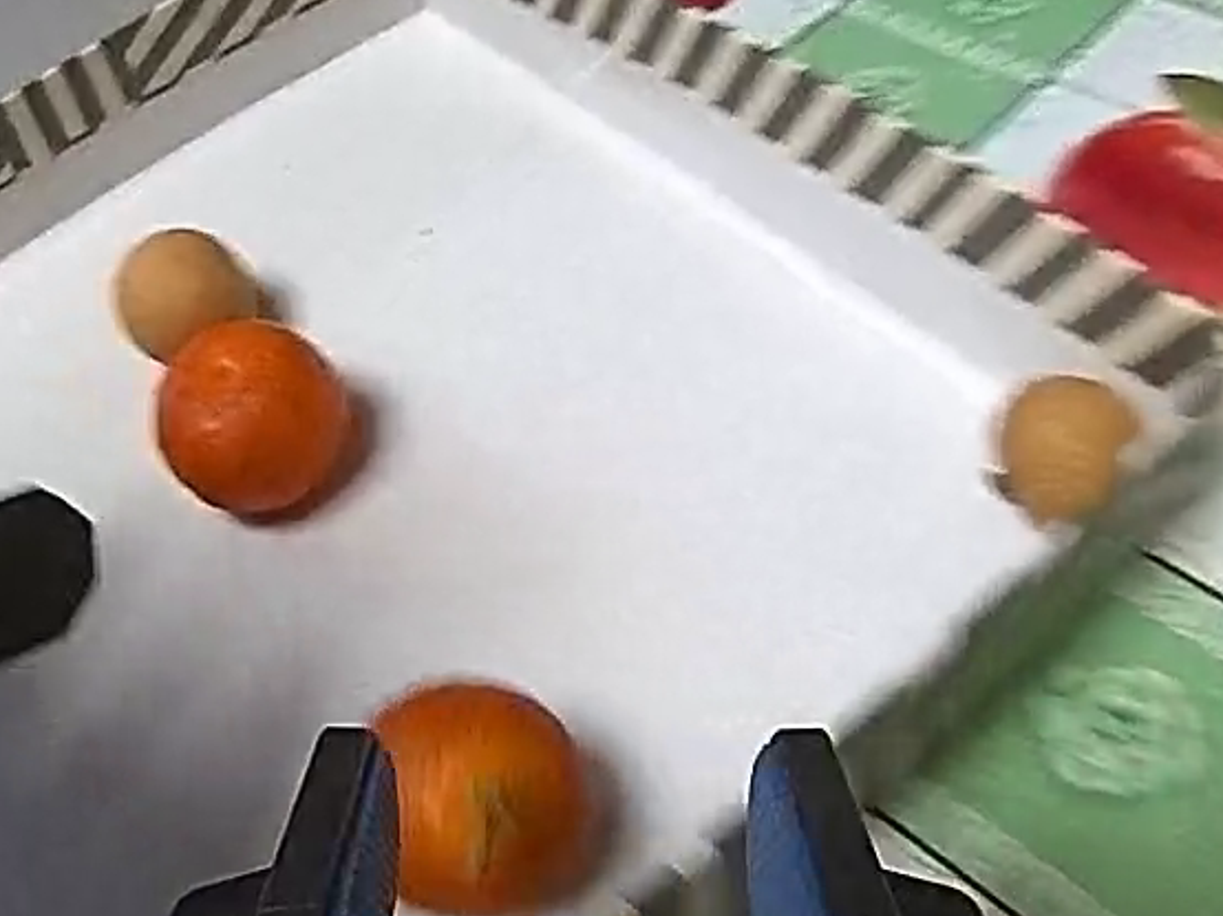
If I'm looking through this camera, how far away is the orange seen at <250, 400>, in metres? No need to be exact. 0.22 metres
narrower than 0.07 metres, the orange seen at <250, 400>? yes
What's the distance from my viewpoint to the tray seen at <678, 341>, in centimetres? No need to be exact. 24 centimetres
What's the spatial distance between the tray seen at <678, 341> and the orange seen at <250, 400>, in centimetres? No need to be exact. 8 centimetres
